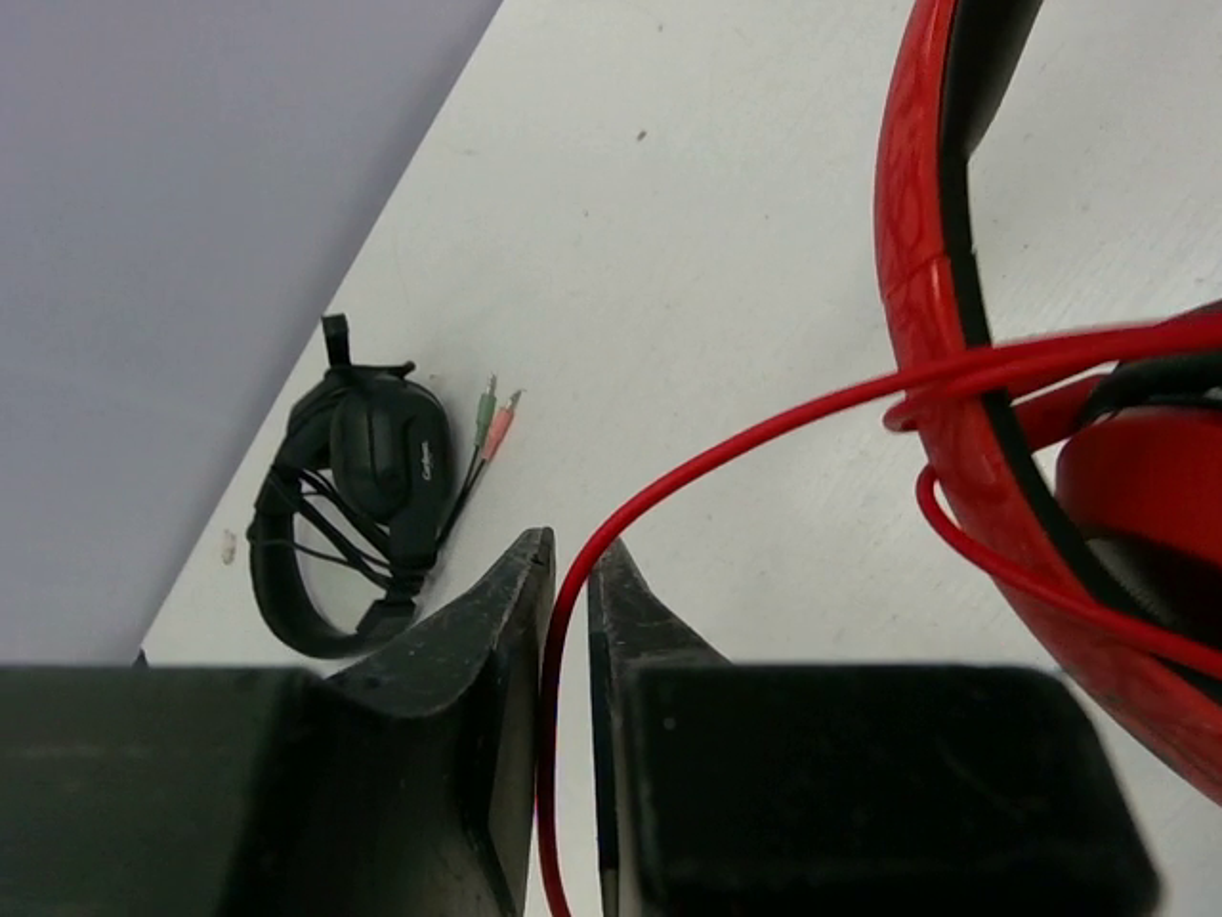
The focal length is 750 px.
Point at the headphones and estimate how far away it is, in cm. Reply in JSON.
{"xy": [367, 425], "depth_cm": 43.4}
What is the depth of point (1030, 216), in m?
0.30
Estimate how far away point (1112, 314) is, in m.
0.28
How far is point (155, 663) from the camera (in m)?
0.67
